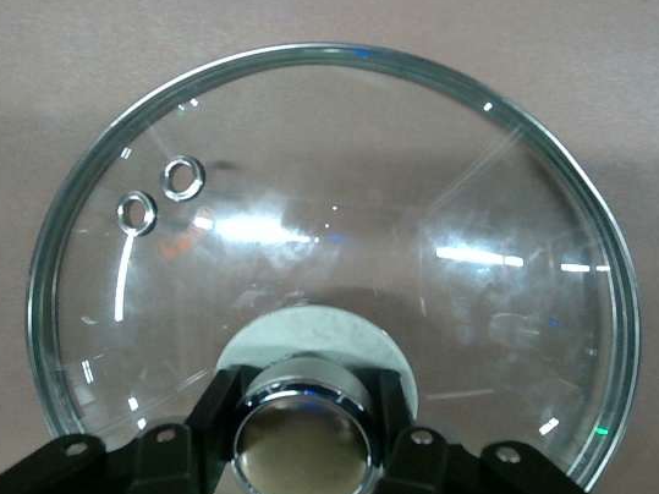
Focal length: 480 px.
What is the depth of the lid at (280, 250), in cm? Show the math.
True span ≈ 23.1 cm
Edge pixels: (42, 230), (634, 280)
Apparent span = √((634 - 42)² + (280 - 230)²) = 594 px
Distance from the camera = focal length × true span / apparent span = 480 × 23.1 / 594 = 18.7 cm
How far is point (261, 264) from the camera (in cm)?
19.0
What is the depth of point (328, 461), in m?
0.135
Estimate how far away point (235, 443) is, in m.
0.135
